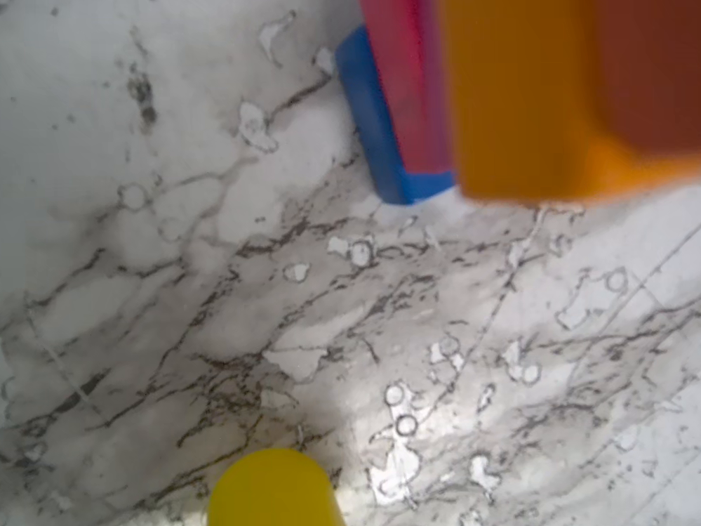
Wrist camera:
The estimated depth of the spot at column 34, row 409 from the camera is 8.8 cm.
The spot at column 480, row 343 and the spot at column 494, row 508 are 4.3 cm apart.
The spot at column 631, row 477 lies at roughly 13.4 cm from the camera.
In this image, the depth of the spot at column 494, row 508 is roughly 12.3 cm.
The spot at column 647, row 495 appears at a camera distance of 13.6 cm.
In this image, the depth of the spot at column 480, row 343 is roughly 11.5 cm.
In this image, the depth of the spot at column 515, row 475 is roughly 12.3 cm.
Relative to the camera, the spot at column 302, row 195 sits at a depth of 9.8 cm.
